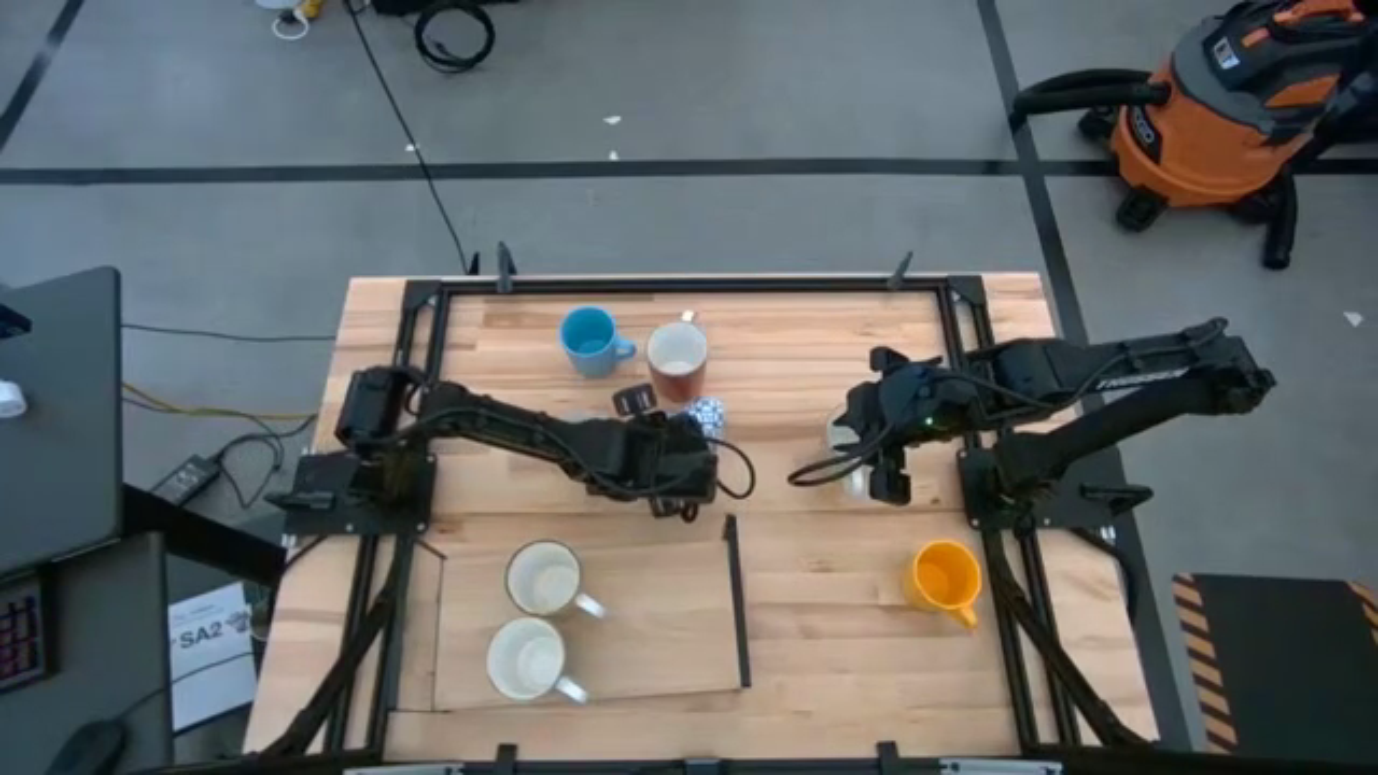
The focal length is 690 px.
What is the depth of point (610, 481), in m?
0.749
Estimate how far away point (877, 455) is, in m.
0.787
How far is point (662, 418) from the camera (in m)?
0.935
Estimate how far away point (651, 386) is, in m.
0.904
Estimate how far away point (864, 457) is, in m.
0.783
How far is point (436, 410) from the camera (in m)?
0.670
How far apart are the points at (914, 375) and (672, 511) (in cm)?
39.6
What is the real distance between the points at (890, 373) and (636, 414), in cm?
32.8
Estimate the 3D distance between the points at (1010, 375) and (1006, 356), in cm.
2.0
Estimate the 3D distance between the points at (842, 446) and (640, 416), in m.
0.266
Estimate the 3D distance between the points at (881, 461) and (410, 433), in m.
0.508
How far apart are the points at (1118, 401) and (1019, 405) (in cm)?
24.5
